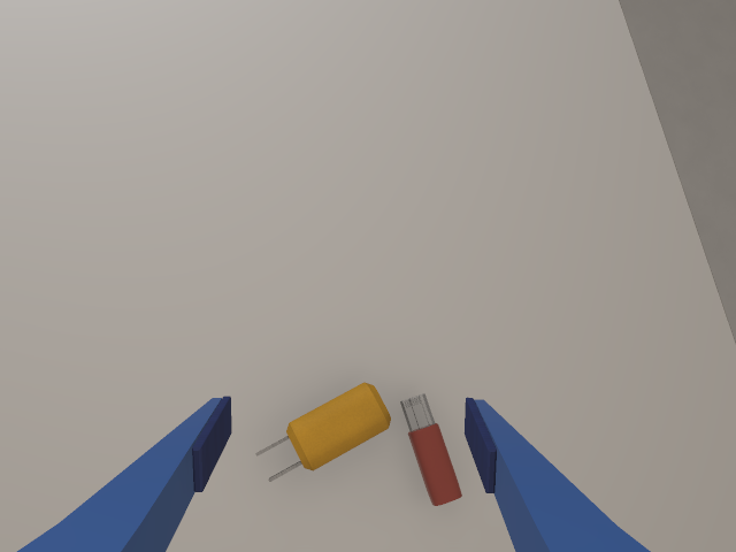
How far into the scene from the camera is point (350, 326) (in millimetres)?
318

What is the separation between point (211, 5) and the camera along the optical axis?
351mm

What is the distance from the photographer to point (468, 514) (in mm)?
304

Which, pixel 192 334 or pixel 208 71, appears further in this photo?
pixel 208 71

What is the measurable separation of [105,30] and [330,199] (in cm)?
15.2

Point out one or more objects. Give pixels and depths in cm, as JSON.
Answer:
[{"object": "plug", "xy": [430, 452], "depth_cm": 29.5}]

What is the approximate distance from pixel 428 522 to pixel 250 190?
18.6 cm

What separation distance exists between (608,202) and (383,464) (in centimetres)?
18.7

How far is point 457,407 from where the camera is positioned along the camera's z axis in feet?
1.035

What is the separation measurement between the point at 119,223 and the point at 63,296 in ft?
0.143

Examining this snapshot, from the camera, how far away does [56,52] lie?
33.4 cm

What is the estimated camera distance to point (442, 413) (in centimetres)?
31.4

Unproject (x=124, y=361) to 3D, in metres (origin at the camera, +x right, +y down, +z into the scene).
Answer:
(-0.115, 0.041, 0.301)

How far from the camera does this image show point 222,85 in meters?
0.340

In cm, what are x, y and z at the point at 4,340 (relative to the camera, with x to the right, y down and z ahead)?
(-17.0, 3.0, 29.7)

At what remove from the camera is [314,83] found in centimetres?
34.7

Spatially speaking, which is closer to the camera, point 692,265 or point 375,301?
point 375,301
